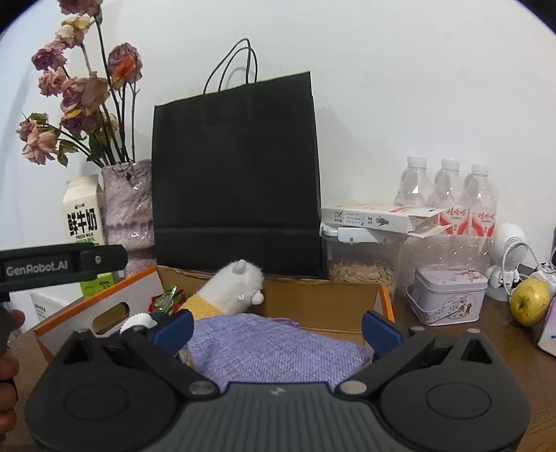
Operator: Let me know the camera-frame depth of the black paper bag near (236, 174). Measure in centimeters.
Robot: 32.3 cm
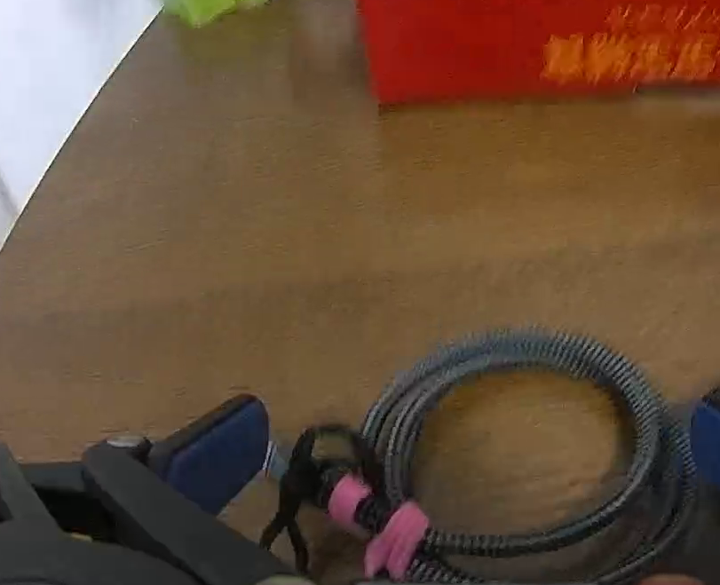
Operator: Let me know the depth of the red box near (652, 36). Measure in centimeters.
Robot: 27.3 cm
